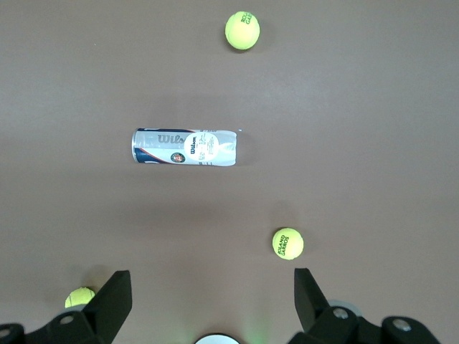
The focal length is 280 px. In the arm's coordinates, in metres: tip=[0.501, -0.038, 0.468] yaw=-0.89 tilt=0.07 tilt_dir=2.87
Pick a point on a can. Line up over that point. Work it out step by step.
Can: pixel (155, 146)
Going straight down, the gripper lands at: (236, 166)
Offset right in the image ≈ -0.162 m
Offset up in the image ≈ 0.051 m
Image right, in the arm's axes = (cos(yaw), sin(yaw)) = (cos(-0.89), sin(-0.89)) = (0.629, -0.777)
Image up, in the arm's axes = (-sin(yaw), cos(yaw)) = (0.777, 0.629)
Move = offset right × image right + offset up × image up = -0.162 × (0.629, -0.777) + 0.051 × (0.777, 0.629) = (-0.062, 0.158) m
New position = tip + move = (0.501, -0.038) + (-0.062, 0.158) = (0.439, 0.120) m
Distance to move = √((-0.062)² + 0.158²) = 0.170 m
Lined up before moving (within 0.02 m)? 0.170 ≥ 0.02, so no
